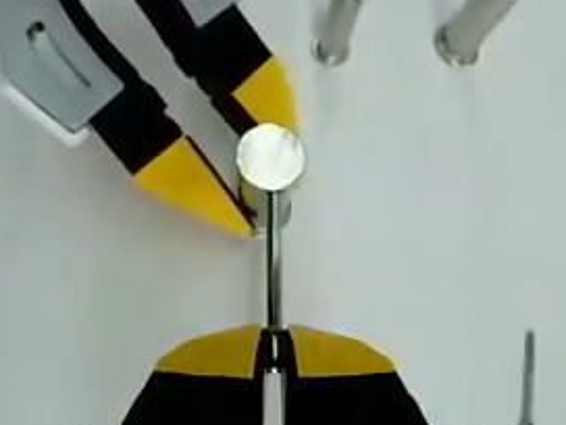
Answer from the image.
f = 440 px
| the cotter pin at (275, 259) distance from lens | 13.0 cm |
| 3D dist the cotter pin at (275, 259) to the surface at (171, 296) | 6.0 cm |
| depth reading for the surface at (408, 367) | 17.3 cm |
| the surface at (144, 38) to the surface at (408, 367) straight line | 19.1 cm |
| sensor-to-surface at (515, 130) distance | 20.3 cm |
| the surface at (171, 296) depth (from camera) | 17.0 cm |
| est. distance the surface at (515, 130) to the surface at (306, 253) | 12.5 cm |
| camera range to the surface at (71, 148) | 17.7 cm |
